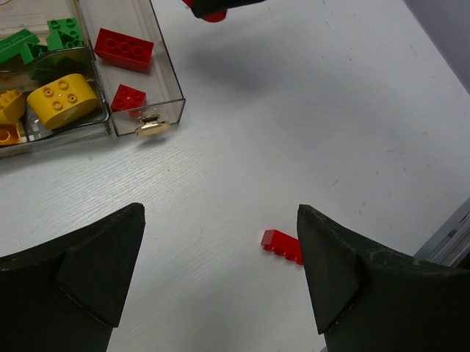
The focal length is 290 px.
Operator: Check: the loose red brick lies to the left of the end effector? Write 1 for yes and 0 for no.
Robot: 0
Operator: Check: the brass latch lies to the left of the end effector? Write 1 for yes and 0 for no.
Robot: 1
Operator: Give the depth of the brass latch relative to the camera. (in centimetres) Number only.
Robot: 32.1
